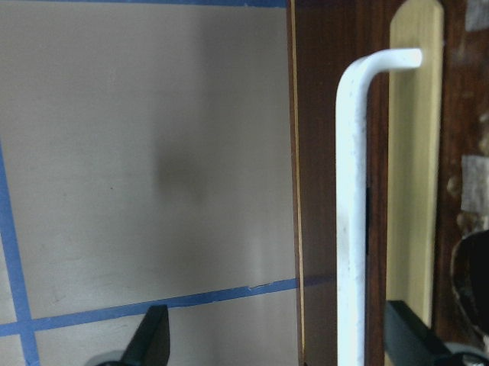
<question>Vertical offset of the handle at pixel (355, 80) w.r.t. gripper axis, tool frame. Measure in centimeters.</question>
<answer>10.0 up</answer>
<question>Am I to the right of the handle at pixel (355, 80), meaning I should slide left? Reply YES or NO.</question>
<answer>NO</answer>
